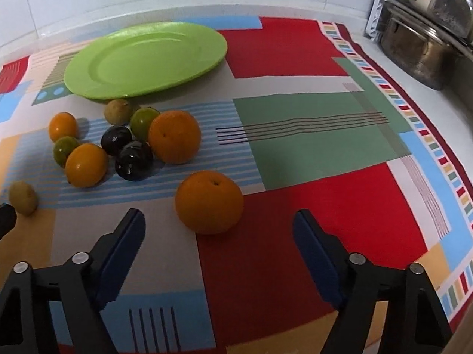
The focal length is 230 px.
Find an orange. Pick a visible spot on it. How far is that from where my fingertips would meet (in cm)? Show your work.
Where the fingertips would meet: pixel (220, 210), depth ≈ 12.9 cm
Orange: pixel (210, 201), depth ≈ 12.7 cm
Forward = object depth - fingertip depth = 12.7 - 12.9 = -0.2 cm
Right of the fingertips ≈ -0.6 cm
Down from the fingertips ≈ -0.6 cm
Total distance = √(forward² + right² + down²) = √((-0.2)² + (-0.6)² + (-0.6)²) = 0.9 cm
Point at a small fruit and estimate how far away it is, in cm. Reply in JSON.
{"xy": [87, 161], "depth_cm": 14.8}
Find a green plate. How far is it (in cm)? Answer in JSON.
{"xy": [145, 58], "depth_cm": 28.1}
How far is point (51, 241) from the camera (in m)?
0.129
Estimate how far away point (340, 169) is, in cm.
17.8
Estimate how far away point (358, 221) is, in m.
0.147
